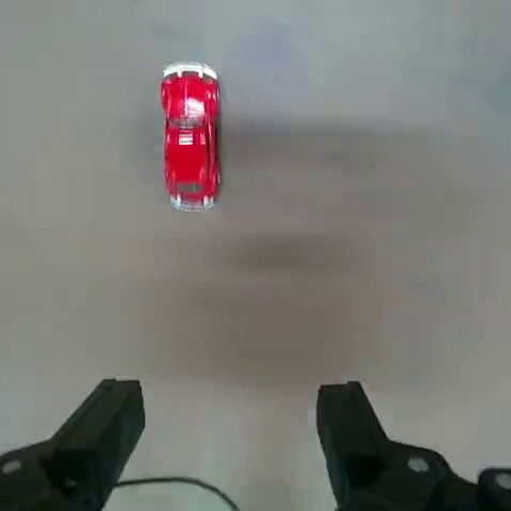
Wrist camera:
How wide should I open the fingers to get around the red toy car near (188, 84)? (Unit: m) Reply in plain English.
That'd be about 0.042 metres.
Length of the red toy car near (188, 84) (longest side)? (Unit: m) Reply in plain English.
0.120 metres.
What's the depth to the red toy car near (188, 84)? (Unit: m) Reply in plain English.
0.315 metres, roughly.
